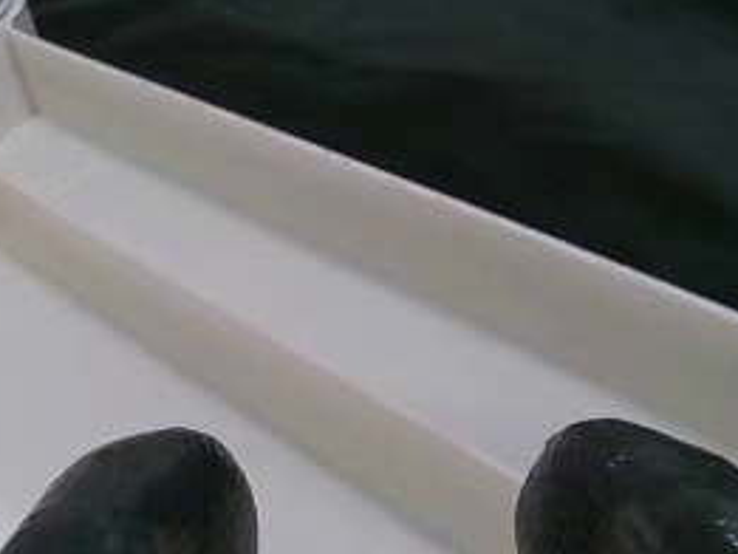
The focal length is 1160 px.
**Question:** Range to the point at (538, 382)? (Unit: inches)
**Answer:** 9.0 in

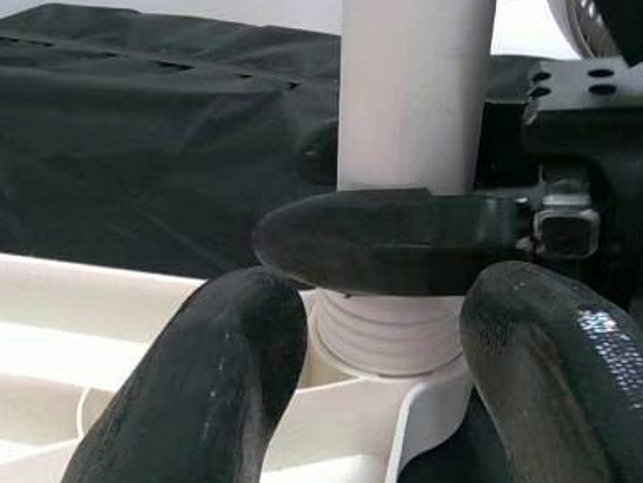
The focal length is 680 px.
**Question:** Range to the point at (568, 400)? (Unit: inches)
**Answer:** 2.6 in

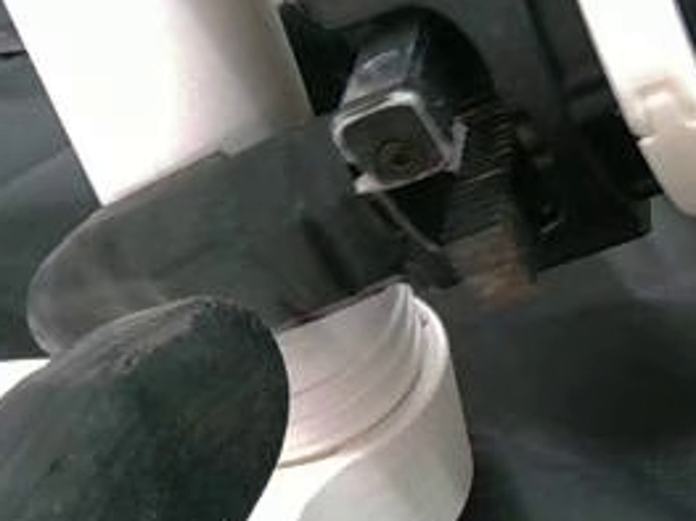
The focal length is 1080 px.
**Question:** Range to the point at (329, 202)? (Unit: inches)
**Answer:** 5.9 in

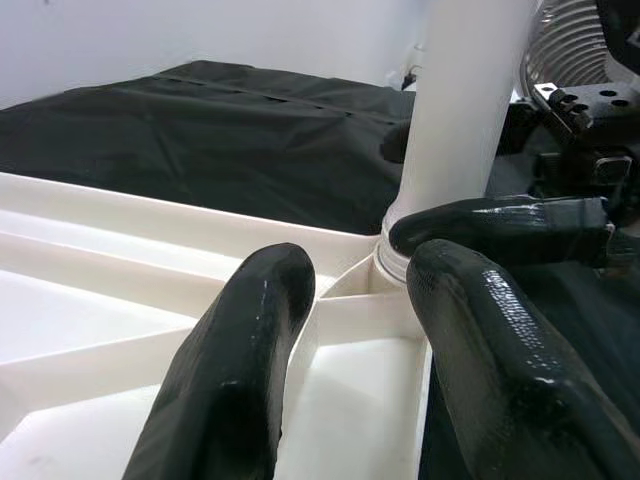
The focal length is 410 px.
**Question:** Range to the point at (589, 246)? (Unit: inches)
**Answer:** 6.2 in

